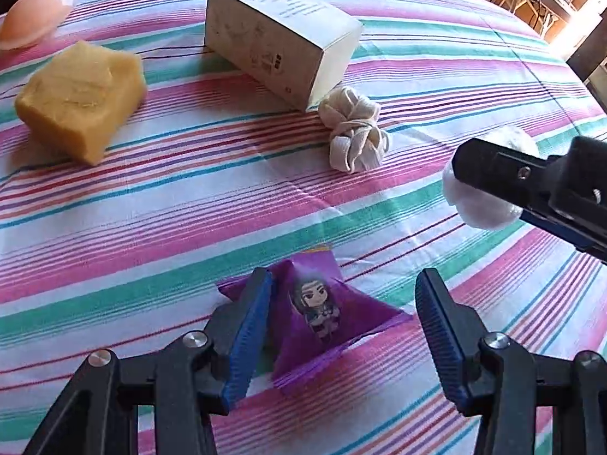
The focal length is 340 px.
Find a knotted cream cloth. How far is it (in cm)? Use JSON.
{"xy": [355, 130], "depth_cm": 18.5}
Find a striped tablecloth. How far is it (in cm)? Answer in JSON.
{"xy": [134, 214], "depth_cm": 13.8}
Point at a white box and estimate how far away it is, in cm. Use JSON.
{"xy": [281, 40], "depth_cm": 17.9}
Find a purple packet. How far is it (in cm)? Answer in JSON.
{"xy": [320, 318], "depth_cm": 12.7}
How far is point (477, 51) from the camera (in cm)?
35.5
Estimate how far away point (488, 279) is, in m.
0.18
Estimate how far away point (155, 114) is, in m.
0.17
